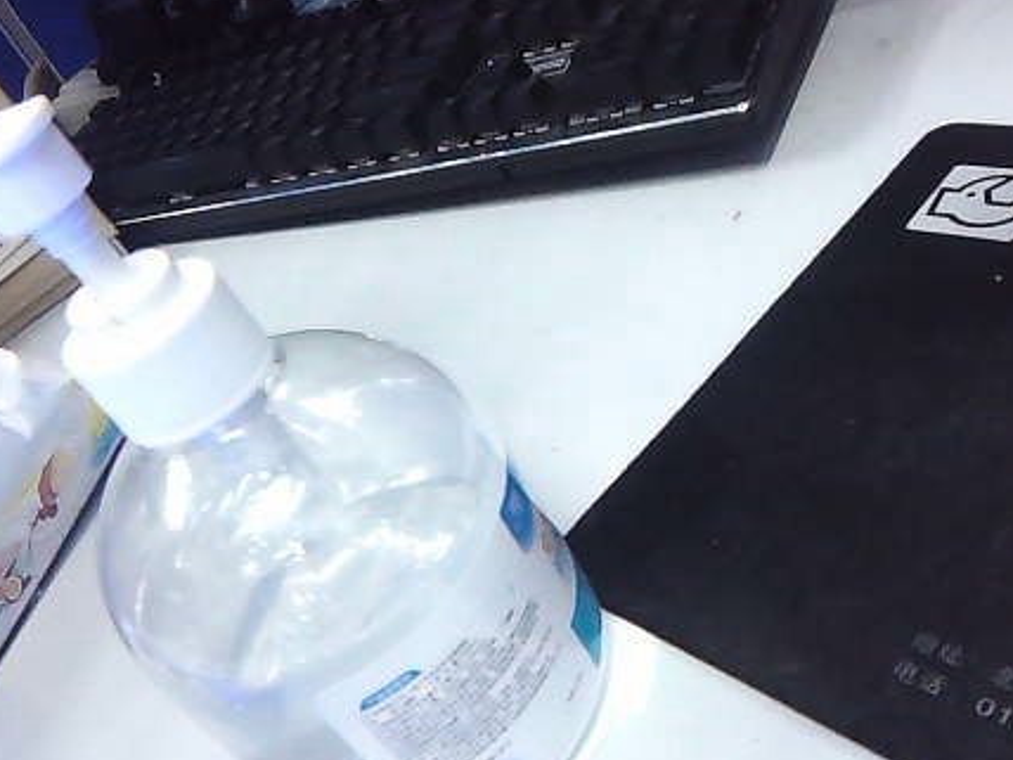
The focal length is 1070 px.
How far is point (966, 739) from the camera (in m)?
0.21
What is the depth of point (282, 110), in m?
0.51
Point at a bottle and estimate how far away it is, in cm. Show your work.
Location: (332, 569)
Edges: (100, 561), (399, 349)
Apparent size = √((399 - 100)² + (561 - 349)²) = 367 px
Real size ≈ 6.9 cm
Distance from the camera = focal length × real size / apparent size = 1070 × 6.9 / 367 = 20.1 cm
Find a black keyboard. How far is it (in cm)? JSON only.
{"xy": [633, 43], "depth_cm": 39.6}
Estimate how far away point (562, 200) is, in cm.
42.6
